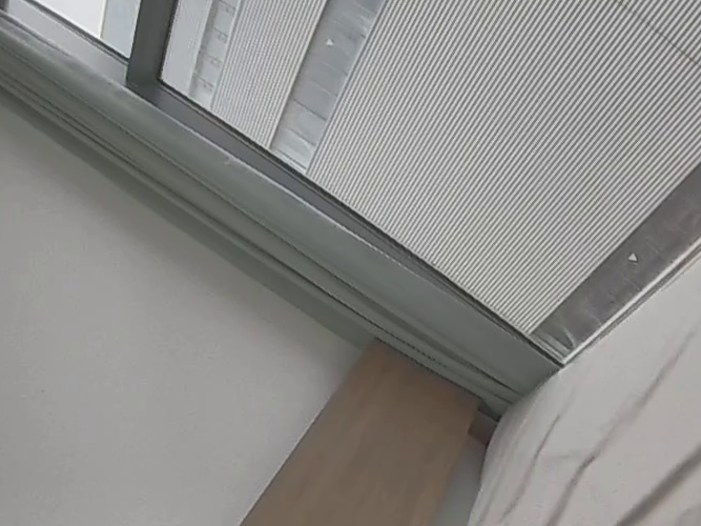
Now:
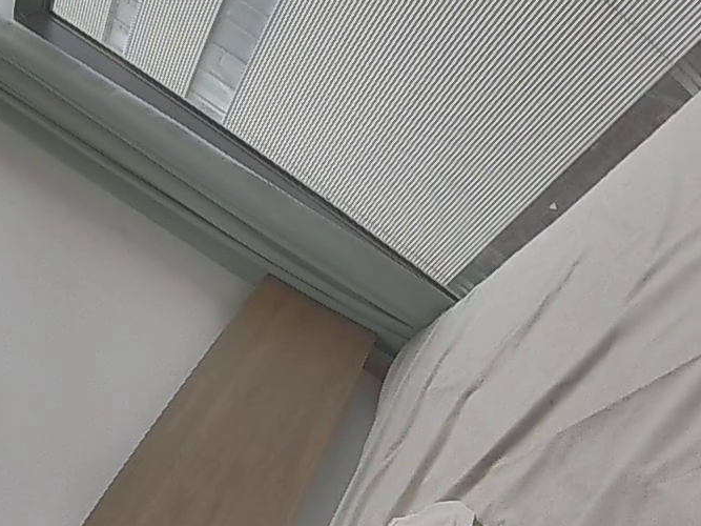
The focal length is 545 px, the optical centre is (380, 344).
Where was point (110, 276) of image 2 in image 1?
[221, 338]
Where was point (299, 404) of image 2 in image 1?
[406, 467]
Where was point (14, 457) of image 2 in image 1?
[130, 514]
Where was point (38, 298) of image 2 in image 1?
[152, 358]
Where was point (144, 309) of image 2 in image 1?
[254, 371]
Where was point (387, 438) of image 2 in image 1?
[496, 503]
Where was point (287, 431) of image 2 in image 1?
[395, 494]
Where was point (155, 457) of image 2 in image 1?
[268, 518]
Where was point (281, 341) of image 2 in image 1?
[387, 404]
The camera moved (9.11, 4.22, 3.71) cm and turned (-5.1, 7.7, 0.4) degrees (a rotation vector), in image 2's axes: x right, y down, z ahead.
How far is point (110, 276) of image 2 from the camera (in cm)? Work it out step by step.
Same point in image 1: (221, 338)
Lens distortion: too large to triangulate
Depth by eye ≈ 143.5 cm
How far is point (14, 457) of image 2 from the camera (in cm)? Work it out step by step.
Same point in image 1: (130, 514)
Lens distortion: too large to triangulate
Depth by eye ≈ 106.2 cm
